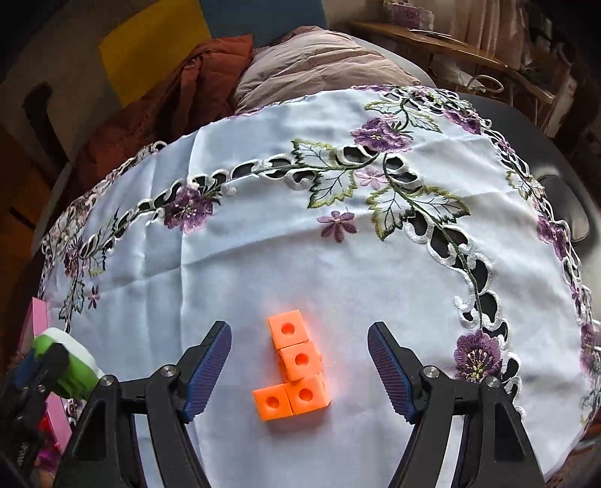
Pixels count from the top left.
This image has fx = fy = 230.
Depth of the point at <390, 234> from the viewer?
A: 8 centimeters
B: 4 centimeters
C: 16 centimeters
C
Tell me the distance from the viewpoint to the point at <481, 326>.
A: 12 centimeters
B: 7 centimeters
A
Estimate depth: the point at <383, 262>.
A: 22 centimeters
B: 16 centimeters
B
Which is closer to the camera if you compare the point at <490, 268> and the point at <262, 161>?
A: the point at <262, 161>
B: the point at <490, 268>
B
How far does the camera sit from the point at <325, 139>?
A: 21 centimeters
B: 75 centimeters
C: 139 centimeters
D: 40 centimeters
A
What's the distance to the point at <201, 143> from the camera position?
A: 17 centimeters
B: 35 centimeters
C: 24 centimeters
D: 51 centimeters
C
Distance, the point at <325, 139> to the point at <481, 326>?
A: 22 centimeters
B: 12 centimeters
A
